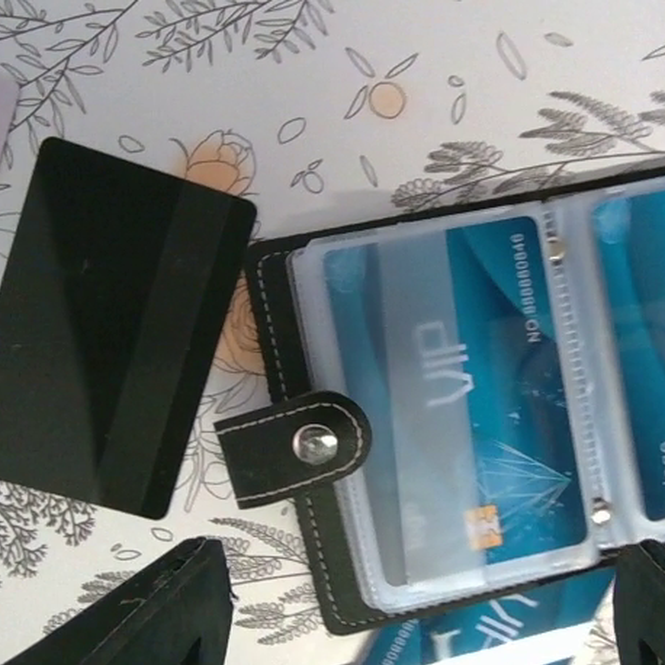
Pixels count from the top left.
Which side would I find the blue card at pixel (478,645) on relative to my fingers, left or right? Answer: right
left/right + up/down from the gripper's centerline to the black card at pixel (100,327) Answer: left: 8.1 cm and up: 1.0 cm
Advance the TCP 4 cm along its approach direction: would it remain short of the blue card at pixel (478,645)? Answer: yes
After going 13 cm forward, am I still short of the black card at pixel (100,327)? Answer: no
